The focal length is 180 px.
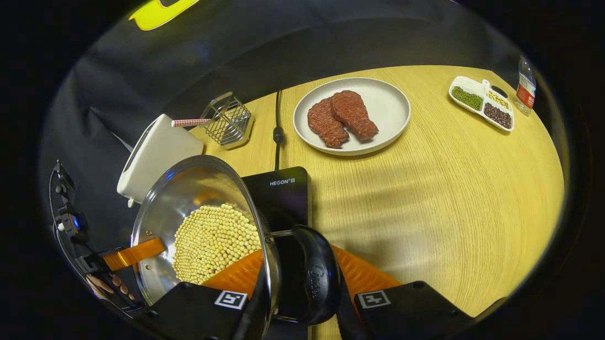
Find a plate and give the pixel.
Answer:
(388, 109)

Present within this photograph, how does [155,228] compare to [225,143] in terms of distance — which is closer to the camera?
[155,228]

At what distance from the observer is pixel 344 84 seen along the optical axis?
0.333 metres

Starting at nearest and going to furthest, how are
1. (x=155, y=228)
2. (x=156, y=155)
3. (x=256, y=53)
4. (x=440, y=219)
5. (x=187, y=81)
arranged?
(x=440, y=219) → (x=155, y=228) → (x=156, y=155) → (x=256, y=53) → (x=187, y=81)

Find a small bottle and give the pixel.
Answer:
(525, 85)

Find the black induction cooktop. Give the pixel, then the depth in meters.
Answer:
(283, 192), 0.206 meters

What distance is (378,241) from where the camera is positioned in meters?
0.182

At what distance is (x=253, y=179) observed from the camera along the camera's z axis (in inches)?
9.26

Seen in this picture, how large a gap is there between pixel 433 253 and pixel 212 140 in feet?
1.764

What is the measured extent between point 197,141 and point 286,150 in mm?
266

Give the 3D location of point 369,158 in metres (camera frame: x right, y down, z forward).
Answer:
(0.099, -0.020, 0.248)

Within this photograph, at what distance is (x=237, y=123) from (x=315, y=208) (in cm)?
27.3

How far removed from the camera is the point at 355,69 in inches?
15.37

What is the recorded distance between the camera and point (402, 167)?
219 mm

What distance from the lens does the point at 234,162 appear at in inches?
13.75

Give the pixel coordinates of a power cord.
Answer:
(277, 131)

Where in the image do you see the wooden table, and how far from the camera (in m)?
(443,192), 0.175 m

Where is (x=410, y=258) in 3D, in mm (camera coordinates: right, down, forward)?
(126, 115, 154)

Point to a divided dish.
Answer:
(479,101)

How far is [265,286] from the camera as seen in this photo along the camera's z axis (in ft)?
0.263

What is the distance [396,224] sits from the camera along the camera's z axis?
7.25 inches

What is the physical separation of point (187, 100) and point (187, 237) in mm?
498
